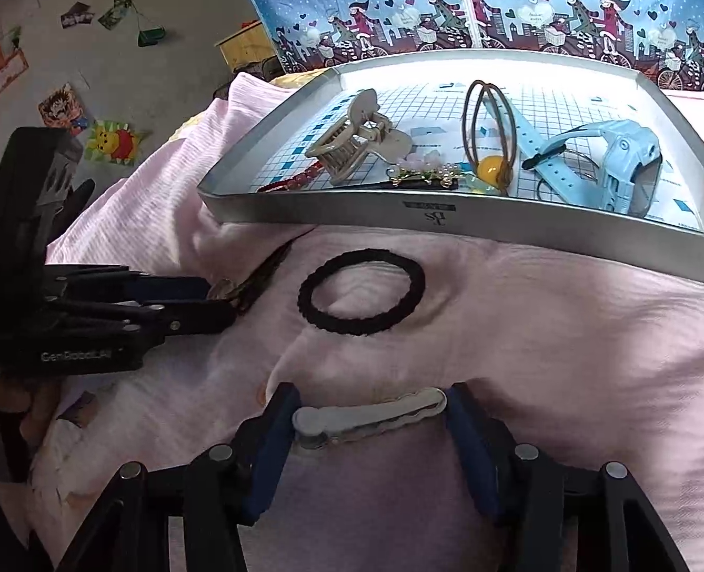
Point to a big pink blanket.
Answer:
(562,362)

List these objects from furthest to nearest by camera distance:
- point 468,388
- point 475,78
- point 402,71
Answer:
point 402,71 > point 475,78 > point 468,388

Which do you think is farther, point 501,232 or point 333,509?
point 501,232

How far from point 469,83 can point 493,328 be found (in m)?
0.269

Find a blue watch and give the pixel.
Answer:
(615, 168)

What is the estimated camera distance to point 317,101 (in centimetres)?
31.5

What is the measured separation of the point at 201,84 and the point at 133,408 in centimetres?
245.0

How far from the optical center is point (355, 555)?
67 mm

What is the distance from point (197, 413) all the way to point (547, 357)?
132mm

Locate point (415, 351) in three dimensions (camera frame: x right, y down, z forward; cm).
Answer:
(2.3, 2.3, 11.3)

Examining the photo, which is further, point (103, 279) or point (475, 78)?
point (475, 78)

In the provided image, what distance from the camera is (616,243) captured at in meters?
0.101

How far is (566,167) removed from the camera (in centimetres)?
14.2

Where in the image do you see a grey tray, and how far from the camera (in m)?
(483, 212), 0.127 m

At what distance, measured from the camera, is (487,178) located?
5.54 inches

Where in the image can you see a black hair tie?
[362, 291]

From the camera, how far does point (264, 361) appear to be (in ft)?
0.418

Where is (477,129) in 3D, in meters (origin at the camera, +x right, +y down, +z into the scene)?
(0.088, -0.115, 0.201)

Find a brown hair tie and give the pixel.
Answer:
[489,115]

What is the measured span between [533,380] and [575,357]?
18 mm

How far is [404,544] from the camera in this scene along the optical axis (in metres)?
0.067

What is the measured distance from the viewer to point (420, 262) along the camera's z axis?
14.1 centimetres

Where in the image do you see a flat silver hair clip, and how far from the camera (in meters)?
(373,415), 0.095 meters
